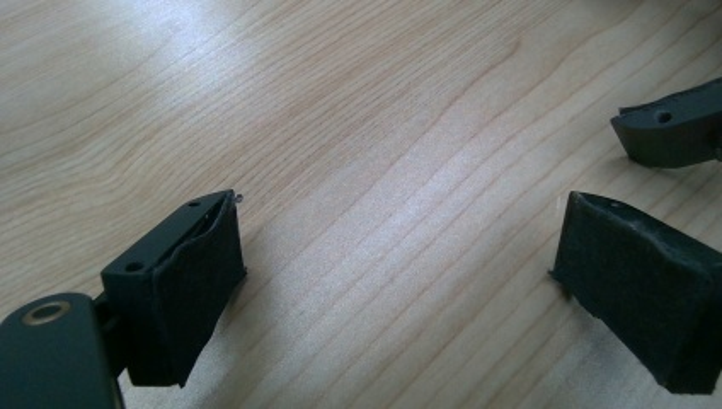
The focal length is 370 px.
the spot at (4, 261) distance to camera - 10 cm
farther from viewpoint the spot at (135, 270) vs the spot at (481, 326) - the spot at (481, 326)
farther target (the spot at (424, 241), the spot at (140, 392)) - the spot at (424, 241)
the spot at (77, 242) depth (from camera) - 10 cm
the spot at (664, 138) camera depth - 10 cm
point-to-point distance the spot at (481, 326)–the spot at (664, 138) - 7 cm
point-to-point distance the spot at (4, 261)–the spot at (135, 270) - 7 cm
